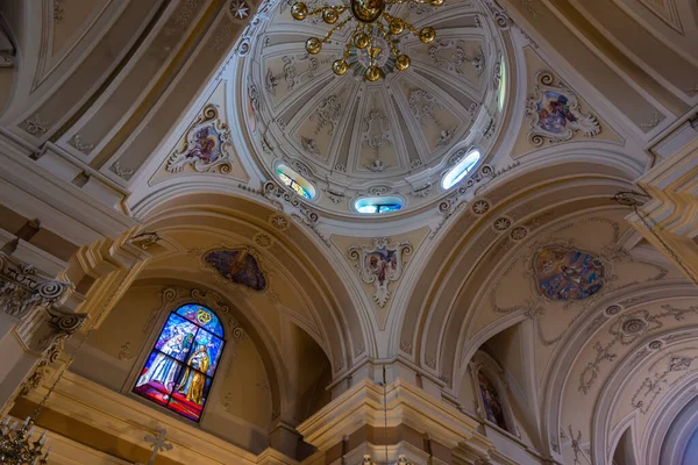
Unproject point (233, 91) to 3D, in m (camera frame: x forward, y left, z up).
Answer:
(10.26, 2.16, 2.64)

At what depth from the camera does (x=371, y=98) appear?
1416cm

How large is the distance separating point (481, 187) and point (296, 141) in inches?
187

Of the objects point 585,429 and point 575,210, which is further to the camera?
point 585,429

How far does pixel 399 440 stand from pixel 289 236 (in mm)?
4404

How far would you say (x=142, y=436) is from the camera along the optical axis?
8.80 metres

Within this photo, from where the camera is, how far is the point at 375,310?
34.2 feet

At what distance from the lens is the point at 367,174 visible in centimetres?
1343

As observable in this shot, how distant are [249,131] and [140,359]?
15.4ft

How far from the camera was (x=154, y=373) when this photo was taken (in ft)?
32.8

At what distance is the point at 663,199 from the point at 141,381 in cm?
863

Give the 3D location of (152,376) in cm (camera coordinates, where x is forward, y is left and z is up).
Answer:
(995, 355, -261)

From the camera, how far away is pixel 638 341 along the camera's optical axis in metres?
12.5

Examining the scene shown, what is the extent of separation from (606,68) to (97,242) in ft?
22.9

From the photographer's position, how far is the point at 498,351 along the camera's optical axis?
12617mm

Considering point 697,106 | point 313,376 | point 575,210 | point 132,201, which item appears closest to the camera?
point 697,106

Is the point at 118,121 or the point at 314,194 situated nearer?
the point at 118,121

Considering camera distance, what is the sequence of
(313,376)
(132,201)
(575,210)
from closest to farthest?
(132,201) → (575,210) → (313,376)

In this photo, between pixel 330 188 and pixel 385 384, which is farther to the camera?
pixel 330 188

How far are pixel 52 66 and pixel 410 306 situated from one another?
6.91m

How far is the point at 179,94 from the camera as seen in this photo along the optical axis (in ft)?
25.1

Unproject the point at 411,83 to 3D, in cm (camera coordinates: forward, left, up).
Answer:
(1401, -159, 382)

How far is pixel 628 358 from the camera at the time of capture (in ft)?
41.8
